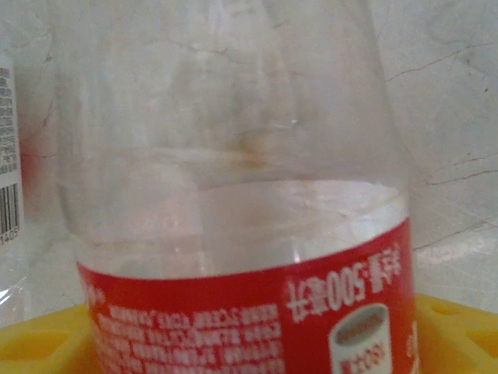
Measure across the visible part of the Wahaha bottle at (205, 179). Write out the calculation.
True size ≈ 10.1 cm
Edge pixels: (61, 190), (405, 166)
Apparent size = √((405 - 61)² + (190 - 166)²) = 345 px
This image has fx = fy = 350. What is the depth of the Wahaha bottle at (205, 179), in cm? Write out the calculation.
Distance = focal length × true size / apparent size = 350 × 10.1 / 345 = 10.2 cm
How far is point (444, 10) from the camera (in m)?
0.091
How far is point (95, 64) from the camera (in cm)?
9.6
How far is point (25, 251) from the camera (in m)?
0.106
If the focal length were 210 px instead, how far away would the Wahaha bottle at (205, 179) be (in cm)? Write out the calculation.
Distance = focal length × true size / apparent size = 210 × 10.1 / 345 = 6.1 cm
